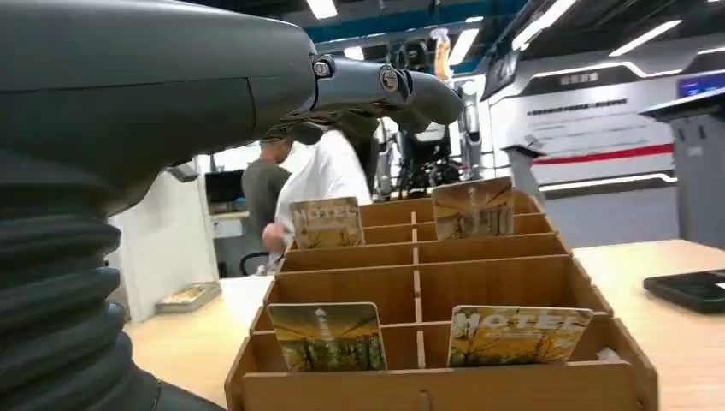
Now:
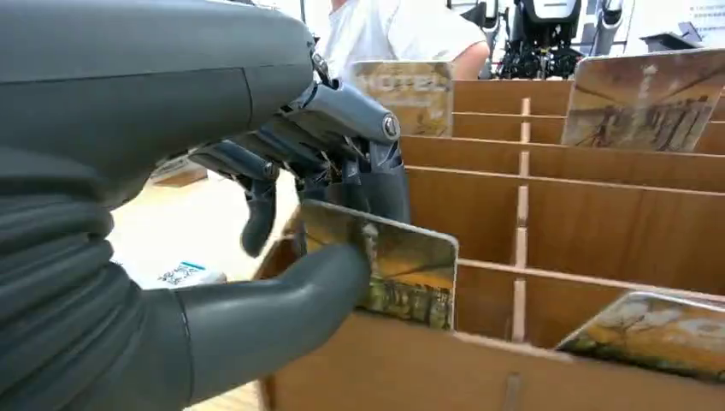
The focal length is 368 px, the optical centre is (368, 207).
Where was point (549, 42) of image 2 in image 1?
[432, 158]
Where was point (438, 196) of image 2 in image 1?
[362, 288]
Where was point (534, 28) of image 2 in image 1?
[418, 149]
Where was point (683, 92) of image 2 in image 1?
[494, 201]
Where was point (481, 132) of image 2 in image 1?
[385, 239]
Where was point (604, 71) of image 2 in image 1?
[448, 193]
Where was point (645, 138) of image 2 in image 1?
[485, 229]
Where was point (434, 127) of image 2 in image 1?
[352, 240]
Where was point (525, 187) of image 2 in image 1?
[417, 271]
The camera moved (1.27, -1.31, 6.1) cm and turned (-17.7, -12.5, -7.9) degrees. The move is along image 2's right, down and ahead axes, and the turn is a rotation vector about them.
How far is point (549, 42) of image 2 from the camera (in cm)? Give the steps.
Match in image 1: (432, 158)
Lens distortion: small
With the camera's turn undone = (432, 158) rotated by (17.7, 12.5, 7.9) degrees = (547, 42)
Shift in x = 547 - 549 = -2 px, too small to triangulate
Depth by eye ≈ 179.5 cm
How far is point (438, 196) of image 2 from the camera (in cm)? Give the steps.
Match in image 1: (362, 288)
Lens distortion: small
With the camera's turn undone = (362, 288) rotated by (17.7, 12.5, 7.9) degrees = (440, 177)
Shift in y = 177 - 196 = -19 px
Pixels from centre = 177 - 207 = -30 px
Depth = (focal length · move down - pixels from centre · move ahead) / shift = (368 · (-1.31) - (-30) · 6.1) / (-19) = (-482.08 - (-183)) / (-19) = -299.08 / (-19) = 15.7 cm
